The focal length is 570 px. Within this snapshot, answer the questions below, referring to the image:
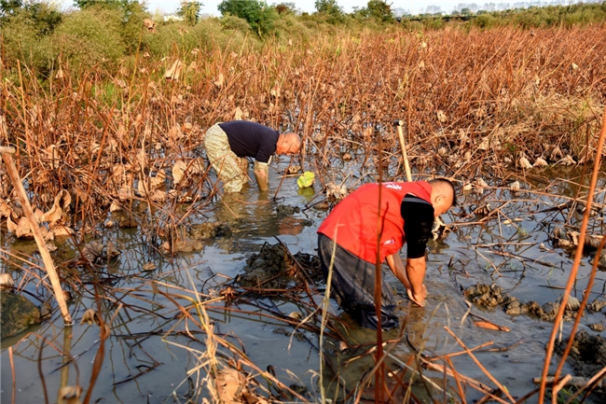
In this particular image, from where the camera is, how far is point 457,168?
6.37m

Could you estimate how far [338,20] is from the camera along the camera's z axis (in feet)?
85.5

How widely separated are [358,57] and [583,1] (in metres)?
26.1

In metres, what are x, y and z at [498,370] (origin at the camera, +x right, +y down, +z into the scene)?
(1.05, 0.90, 3.07)

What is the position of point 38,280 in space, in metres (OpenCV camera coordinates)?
(-1.88, 0.56, 4.09)

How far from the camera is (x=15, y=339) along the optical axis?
338 centimetres

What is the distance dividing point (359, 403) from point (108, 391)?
49.3 inches

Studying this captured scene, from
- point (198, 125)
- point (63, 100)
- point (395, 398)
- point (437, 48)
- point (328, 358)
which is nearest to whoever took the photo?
point (395, 398)

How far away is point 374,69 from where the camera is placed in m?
10.6

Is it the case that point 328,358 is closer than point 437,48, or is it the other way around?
point 328,358

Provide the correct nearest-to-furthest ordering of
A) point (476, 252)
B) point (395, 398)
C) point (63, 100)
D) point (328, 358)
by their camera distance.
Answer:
1. point (395, 398)
2. point (328, 358)
3. point (476, 252)
4. point (63, 100)

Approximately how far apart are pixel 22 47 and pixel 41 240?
806cm

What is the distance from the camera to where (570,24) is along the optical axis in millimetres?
21625

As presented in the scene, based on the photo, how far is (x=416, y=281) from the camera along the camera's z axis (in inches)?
139

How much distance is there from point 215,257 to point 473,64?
245 inches

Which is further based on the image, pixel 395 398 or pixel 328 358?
pixel 328 358

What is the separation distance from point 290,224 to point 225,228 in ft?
2.33

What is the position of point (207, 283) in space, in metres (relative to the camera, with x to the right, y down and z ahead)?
(-0.71, 0.60, 4.24)

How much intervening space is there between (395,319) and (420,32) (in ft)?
39.2

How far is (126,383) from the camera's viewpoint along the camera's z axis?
2936 mm

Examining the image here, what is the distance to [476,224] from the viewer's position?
530cm

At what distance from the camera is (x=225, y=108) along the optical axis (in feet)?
26.9

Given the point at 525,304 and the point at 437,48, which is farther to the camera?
the point at 437,48
